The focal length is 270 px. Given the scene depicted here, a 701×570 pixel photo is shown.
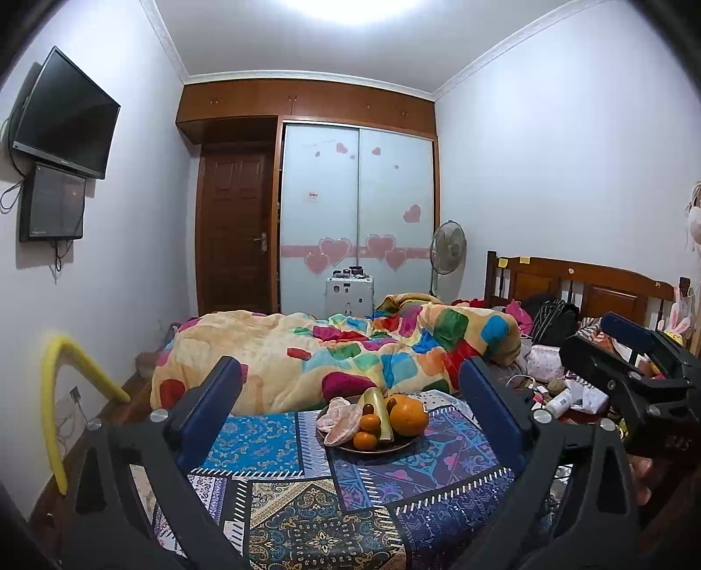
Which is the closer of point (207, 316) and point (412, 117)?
point (207, 316)

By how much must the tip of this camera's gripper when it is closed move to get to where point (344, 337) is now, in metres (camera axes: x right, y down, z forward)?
(-0.030, 0.209, 1.045)

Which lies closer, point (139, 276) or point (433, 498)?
point (433, 498)

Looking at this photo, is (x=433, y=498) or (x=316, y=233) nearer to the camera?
(x=433, y=498)

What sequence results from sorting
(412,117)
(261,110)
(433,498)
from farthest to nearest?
1. (412,117)
2. (261,110)
3. (433,498)

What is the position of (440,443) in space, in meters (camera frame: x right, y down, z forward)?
(0.155, 0.278, 0.388)

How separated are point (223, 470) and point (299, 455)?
12.9 cm

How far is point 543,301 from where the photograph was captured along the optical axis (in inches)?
46.31

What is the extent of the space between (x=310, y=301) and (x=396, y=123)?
187.8cm

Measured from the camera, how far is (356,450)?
36.4 centimetres

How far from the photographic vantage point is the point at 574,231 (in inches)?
42.21

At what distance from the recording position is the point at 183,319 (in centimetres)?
240.7

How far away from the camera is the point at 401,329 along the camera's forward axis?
1171mm

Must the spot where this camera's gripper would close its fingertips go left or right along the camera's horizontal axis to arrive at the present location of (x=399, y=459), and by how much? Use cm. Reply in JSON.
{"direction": "right", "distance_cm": 7.6}

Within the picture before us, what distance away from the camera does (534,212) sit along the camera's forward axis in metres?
1.362

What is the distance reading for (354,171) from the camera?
7.438 feet

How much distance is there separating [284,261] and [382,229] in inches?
36.03

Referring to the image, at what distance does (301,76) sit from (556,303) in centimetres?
266.9

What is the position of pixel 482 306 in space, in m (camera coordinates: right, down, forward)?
(0.842, 0.154, 1.582)

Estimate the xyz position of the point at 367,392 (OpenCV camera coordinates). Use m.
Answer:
(0.029, 0.201, 0.465)

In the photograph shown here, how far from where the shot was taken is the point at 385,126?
2230 millimetres

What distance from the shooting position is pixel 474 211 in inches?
77.55

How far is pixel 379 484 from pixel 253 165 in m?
2.989

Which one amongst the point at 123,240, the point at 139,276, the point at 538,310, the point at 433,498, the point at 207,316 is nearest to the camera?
the point at 433,498

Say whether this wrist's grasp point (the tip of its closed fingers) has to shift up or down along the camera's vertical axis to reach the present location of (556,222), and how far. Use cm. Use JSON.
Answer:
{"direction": "up", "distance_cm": 38.2}

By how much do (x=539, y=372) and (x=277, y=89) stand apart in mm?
2800

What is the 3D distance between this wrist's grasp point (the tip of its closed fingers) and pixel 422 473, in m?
0.331
